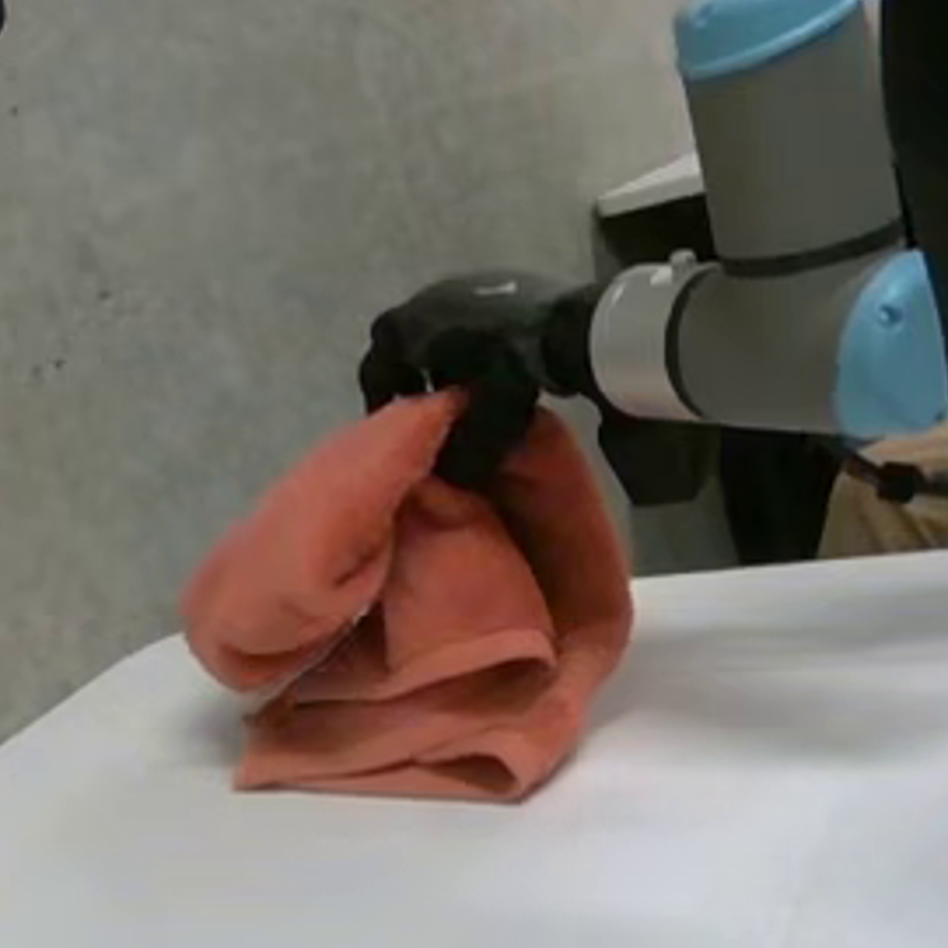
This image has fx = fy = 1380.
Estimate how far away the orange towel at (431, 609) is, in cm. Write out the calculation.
True size ≈ 20.4 cm
Opposite edges: (222, 681), (619, 545)
Size in pixels = sqrt((619 - 222)^2 + (681 - 545)^2) = 420 px
Depth = focal length * true size / size in pixels = 1380 * 20.4 / 420 = 67.0 cm
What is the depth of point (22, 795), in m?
0.776
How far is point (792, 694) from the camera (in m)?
0.612
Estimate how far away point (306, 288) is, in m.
1.228
